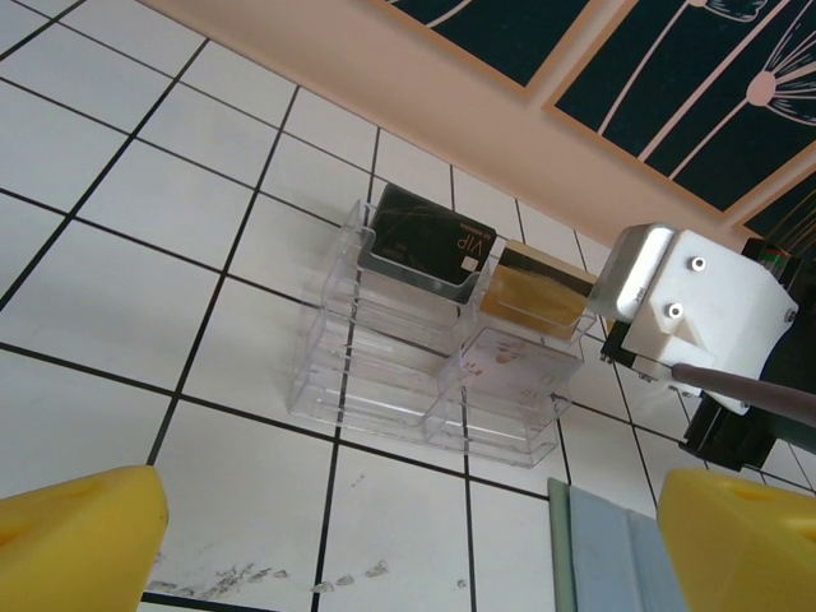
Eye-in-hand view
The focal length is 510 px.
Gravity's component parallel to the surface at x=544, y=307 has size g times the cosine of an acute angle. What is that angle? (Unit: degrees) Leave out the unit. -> 27
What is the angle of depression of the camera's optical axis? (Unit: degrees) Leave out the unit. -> 41
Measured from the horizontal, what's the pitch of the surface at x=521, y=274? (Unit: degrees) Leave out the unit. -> 45
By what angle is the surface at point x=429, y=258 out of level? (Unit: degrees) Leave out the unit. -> 49
